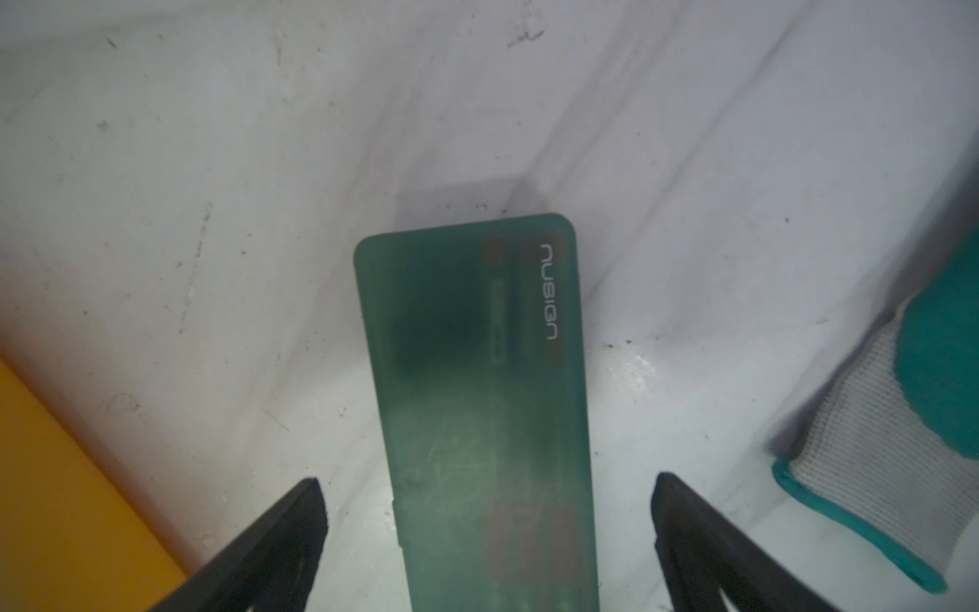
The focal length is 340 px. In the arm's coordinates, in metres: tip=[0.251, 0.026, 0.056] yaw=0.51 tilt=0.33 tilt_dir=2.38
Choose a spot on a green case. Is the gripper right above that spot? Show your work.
Green case: at (478, 371)
Spot straight below the gripper: (491, 453)
Offset right in the image ≈ -0.005 m
Offset up in the image ≈ 0.027 m
Image right, in the arm's axes = (cos(yaw), sin(yaw)) = (cos(0.51), sin(0.51)) = (0.873, 0.488)
Image up, in the arm's axes = (-sin(yaw), cos(yaw)) = (-0.488, 0.873)
Move = offset right × image right + offset up × image up = -0.005 × (0.873, 0.488) + 0.027 × (-0.488, 0.873) = (-0.018, 0.021) m
New position = tip + move = (0.251, 0.026) + (-0.018, 0.021) = (0.233, 0.047) m
Length of the move = √((-0.018)² + 0.021²) = 0.028 m
Lined up (within 0.02 m)? 0.028 ≥ 0.02, so no
